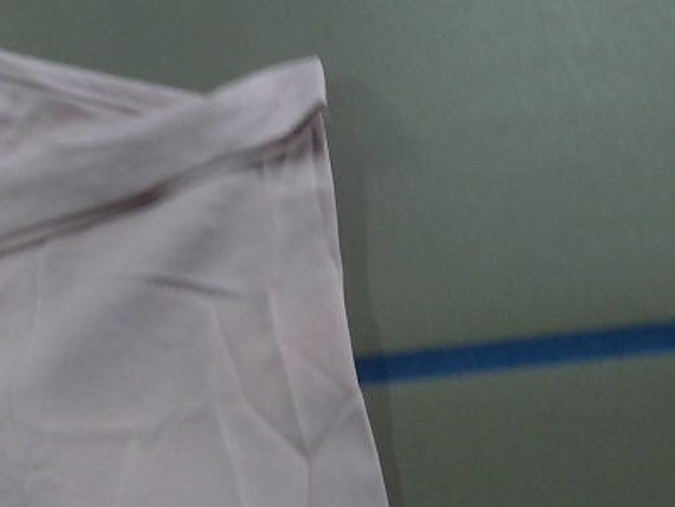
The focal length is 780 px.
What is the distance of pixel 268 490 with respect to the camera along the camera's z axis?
25.4cm

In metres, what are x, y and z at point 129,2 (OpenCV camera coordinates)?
(-0.077, -0.093, 0.292)

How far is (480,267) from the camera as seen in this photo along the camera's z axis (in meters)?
0.254

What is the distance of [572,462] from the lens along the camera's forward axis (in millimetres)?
241

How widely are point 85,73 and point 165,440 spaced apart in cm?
13.4

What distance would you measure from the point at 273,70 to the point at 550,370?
137 mm

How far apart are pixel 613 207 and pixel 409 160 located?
0.226ft

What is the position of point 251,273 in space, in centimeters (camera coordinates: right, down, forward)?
(-2.8, 0.7, 26.5)

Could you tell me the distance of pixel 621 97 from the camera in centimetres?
25.4

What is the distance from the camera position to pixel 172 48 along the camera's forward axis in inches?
11.25

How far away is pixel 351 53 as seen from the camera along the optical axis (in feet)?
0.898

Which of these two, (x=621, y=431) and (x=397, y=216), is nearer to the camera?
(x=621, y=431)

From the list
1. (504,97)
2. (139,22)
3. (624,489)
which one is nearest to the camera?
(624,489)

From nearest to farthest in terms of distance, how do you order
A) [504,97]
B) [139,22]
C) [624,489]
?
[624,489] → [504,97] → [139,22]

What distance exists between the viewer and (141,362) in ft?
0.879

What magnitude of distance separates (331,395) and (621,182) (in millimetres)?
117

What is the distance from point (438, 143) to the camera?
0.863 ft

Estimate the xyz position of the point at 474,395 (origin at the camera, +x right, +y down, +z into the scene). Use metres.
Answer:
(0.043, 0.045, 0.249)

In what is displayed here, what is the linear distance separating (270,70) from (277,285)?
7.5 centimetres

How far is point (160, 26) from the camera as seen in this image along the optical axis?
288 mm

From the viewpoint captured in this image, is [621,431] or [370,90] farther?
[370,90]

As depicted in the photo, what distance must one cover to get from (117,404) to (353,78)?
0.443ft

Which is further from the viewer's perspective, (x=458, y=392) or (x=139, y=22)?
(x=139, y=22)
